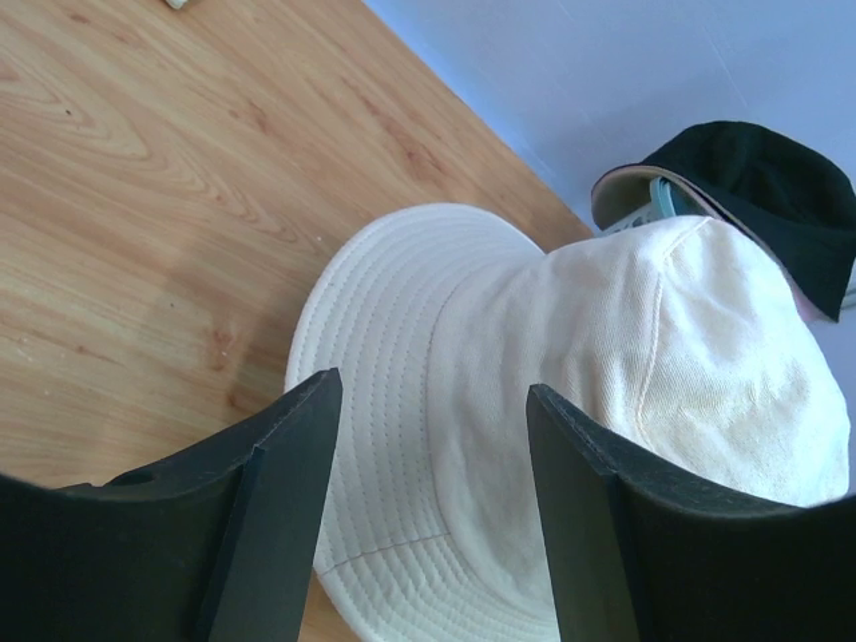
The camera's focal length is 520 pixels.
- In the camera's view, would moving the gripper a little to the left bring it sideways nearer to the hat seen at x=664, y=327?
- No.
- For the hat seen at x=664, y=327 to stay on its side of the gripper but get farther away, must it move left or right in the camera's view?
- Right.
